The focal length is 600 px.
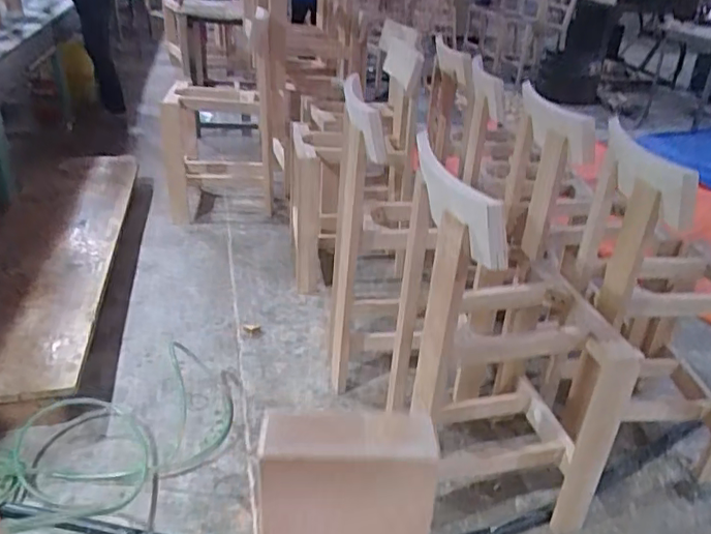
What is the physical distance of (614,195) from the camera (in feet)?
5.523

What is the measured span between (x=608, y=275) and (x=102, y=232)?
1.826 metres

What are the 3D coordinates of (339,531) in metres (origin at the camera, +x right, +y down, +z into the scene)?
(-0.008, 0.131, 0.298)

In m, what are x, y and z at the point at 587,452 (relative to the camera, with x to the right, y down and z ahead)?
(0.563, 0.450, 1.416)

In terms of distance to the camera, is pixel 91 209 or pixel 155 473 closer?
pixel 155 473

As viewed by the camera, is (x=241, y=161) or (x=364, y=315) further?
(x=241, y=161)

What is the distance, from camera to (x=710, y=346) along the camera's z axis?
207.8 cm

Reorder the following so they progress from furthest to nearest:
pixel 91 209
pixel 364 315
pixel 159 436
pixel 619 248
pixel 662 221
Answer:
pixel 91 209
pixel 364 315
pixel 159 436
pixel 619 248
pixel 662 221

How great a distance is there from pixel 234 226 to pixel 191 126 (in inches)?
20.08

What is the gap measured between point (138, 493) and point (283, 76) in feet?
5.989

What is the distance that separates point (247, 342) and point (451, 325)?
1006mm

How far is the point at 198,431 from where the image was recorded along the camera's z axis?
70.04 inches

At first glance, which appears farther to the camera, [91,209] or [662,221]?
[91,209]

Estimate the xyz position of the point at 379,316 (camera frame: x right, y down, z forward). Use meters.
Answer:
(0.089, 0.175, 2.144)

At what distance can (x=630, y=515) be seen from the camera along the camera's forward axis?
60.86 inches

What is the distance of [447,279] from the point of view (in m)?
1.252

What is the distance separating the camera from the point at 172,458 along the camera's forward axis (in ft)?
5.348

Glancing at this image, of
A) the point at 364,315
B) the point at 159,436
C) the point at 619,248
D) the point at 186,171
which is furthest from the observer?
the point at 186,171

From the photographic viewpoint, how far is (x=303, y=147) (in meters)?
2.277

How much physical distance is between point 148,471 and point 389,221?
98.4 centimetres

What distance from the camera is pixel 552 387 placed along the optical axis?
192.9cm

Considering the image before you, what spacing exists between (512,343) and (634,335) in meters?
0.713

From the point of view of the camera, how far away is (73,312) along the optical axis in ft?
6.315
